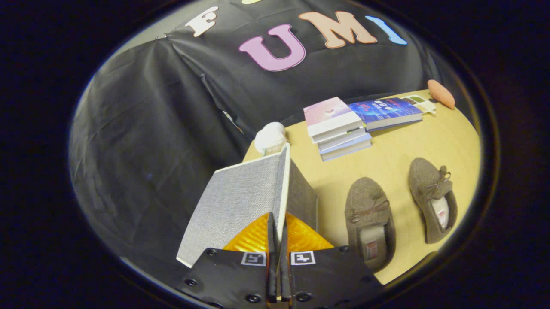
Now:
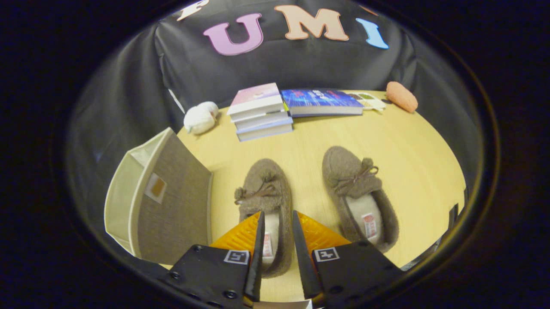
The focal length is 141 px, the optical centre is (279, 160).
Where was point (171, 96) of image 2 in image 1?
[227, 118]
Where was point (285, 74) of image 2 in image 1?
[338, 85]
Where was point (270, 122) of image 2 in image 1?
[351, 139]
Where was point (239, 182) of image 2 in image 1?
[340, 200]
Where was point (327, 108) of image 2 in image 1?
[396, 119]
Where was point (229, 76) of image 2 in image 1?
[284, 93]
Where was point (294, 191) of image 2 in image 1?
[388, 204]
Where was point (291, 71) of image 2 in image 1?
[342, 81]
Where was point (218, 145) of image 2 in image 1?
[301, 165]
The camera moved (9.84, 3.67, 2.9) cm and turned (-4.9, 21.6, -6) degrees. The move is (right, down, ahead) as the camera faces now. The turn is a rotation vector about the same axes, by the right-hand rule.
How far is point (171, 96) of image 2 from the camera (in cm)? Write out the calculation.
Match in image 1: (227, 118)
Lens distortion: too large to triangulate
Depth ≈ 59.7 cm
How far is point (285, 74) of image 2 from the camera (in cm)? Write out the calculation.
Match in image 1: (338, 85)
Lens distortion: too large to triangulate
Depth ≈ 64.8 cm
